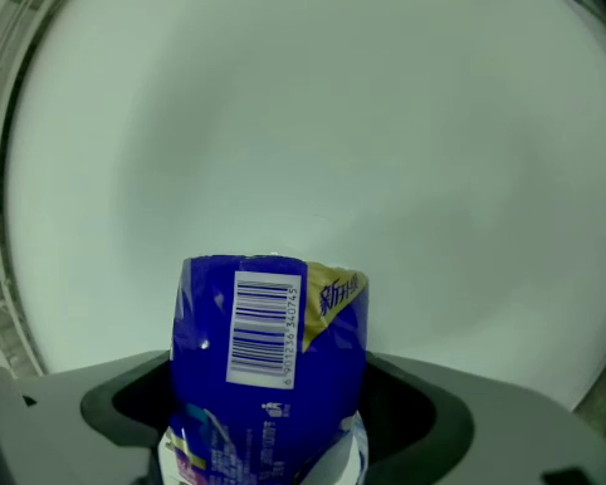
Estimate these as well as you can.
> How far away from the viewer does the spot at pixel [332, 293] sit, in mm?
66 mm
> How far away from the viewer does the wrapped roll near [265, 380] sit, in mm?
54 mm
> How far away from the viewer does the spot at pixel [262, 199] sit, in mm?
155 mm
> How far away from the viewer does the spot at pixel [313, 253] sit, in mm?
159 mm
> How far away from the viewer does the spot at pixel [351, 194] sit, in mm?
148 mm
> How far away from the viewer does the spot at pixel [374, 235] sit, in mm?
152 mm
